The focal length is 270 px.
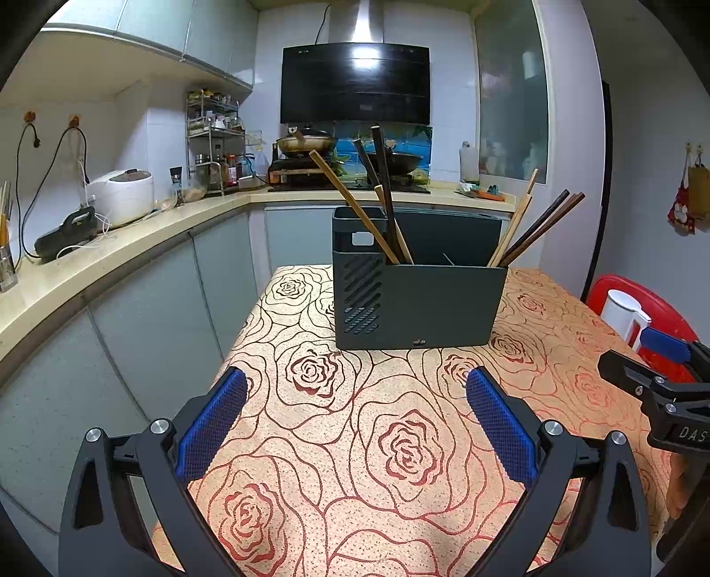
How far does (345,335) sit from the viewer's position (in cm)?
32.9

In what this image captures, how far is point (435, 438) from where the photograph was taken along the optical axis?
217 mm

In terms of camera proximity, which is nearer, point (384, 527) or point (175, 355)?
point (384, 527)

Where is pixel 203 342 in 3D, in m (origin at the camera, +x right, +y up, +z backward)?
(-0.500, -0.158, -0.799)

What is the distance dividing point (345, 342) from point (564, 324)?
1.259 feet

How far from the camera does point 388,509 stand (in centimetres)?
15.7

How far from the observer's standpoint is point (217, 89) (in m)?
1.04

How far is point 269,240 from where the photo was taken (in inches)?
46.58

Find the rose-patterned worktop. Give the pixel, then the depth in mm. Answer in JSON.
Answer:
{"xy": [399, 444], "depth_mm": 214}

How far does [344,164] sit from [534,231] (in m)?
1.47

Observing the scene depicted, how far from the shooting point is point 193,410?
0.07 meters

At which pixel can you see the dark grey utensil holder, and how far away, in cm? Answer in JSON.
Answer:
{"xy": [421, 297], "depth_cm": 30.4}

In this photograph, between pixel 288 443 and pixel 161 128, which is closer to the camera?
pixel 288 443

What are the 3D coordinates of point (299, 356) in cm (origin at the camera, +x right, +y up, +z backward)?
(-6.8, -7.5, -32.5)

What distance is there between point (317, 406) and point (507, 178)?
1.32 m

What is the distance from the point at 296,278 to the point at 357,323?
0.26m

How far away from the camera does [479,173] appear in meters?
1.41

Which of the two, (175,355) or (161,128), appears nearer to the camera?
(175,355)

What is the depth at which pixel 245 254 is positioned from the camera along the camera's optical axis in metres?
1.14
